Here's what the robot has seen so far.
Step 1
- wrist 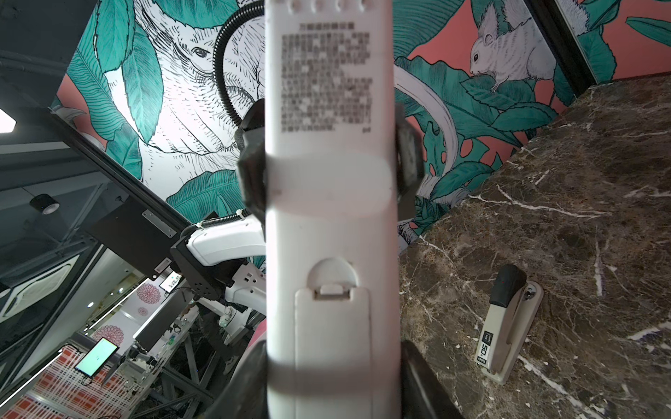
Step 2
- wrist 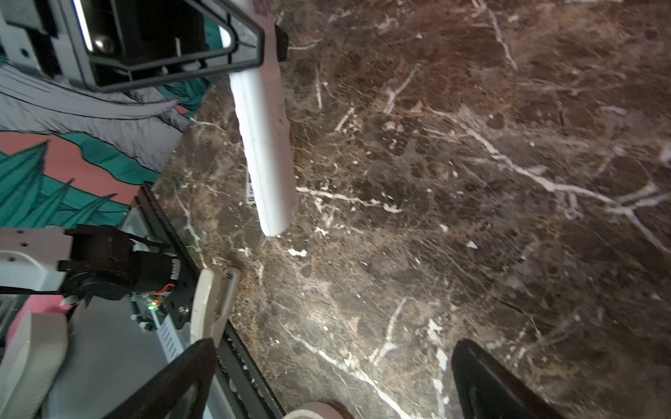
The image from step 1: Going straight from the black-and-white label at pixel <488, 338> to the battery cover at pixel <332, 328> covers 35.9 centimeters.
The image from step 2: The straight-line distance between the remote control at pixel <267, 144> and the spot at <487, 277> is 21.0 centimeters.
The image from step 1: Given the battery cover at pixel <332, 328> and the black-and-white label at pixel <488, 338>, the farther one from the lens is the black-and-white label.
